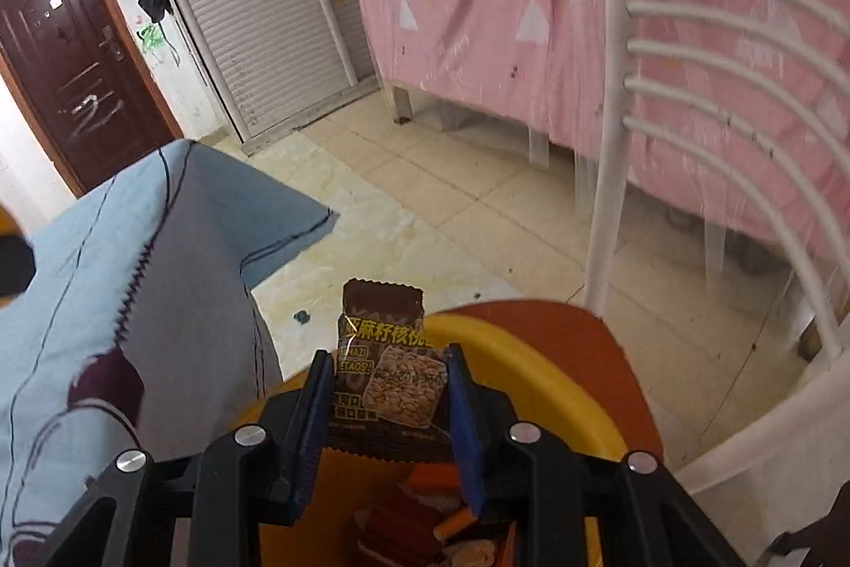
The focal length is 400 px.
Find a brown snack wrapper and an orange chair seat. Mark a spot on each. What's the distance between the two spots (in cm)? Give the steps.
Brown snack wrapper: pixel (386, 377), depth ≈ 11.1 cm
Orange chair seat: pixel (596, 338), depth ≈ 43.6 cm
Offset in the image plane ≈ 26.9 cm
Depth offset = 43.6 − 11.1 = 32.5 cm
Distance = √(offset in the image plane² + depth offset²) = √(26.9² + 32.5²) = 42.2 cm
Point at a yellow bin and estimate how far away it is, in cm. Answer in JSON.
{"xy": [545, 391], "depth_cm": 19.5}
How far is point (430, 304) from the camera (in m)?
1.092
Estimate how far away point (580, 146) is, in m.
0.997
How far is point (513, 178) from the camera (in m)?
1.374
